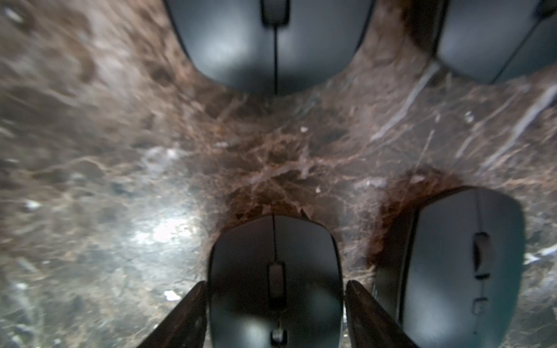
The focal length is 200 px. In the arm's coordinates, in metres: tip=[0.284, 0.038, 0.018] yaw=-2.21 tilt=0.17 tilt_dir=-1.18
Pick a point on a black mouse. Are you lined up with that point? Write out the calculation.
Black mouse: pixel (264, 46)
Going straight down, the gripper lands at: (277, 290)
Error right in the image ≈ -0.006 m
Error up in the image ≈ 0.093 m
Image right, in the arm's axes = (cos(yaw), sin(yaw)) = (cos(-2.21), sin(-2.21)) = (-0.597, -0.803)
Image up, in the arm's axes = (-sin(yaw), cos(yaw)) = (0.803, -0.597)
Move = error right × image right + error up × image up = -0.006 × (-0.597, -0.803) + 0.093 × (0.803, -0.597) = (0.078, -0.051) m
New position = tip + move = (0.284, 0.038) + (0.078, -0.051) = (0.362, -0.013) m
Length of the move = √(0.078² + (-0.051)²) = 0.093 m
Lined up (within 0.02 m)? 0.093 ≥ 0.02, so no
